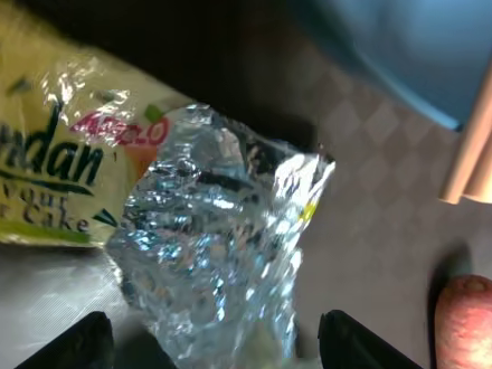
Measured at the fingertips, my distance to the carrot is 0.12 m.
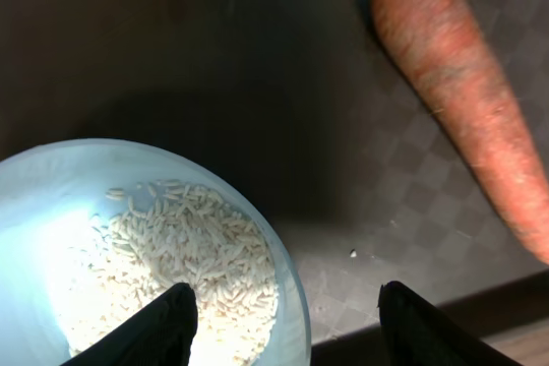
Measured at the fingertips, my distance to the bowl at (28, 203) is 0.09 m.
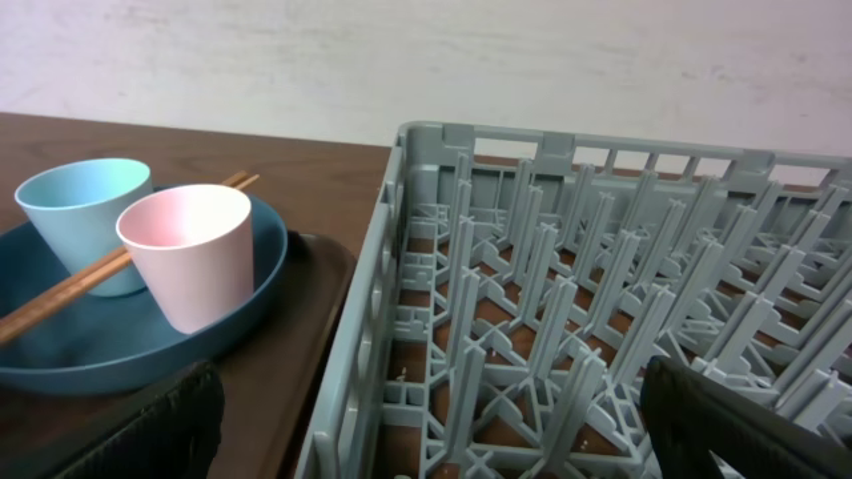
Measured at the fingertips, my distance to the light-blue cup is 0.34 m.
